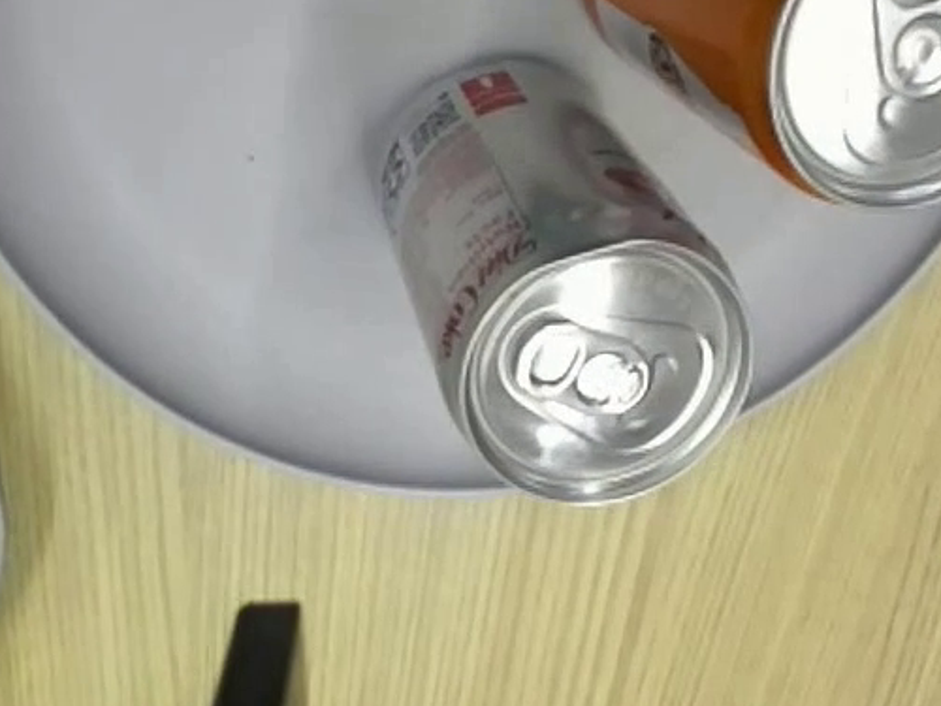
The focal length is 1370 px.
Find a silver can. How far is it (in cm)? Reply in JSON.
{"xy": [567, 277], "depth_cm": 23.5}
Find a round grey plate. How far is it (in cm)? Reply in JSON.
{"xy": [183, 4], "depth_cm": 30.2}
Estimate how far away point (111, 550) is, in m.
0.373
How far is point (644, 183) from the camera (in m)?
0.256
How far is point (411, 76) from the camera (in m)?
0.318
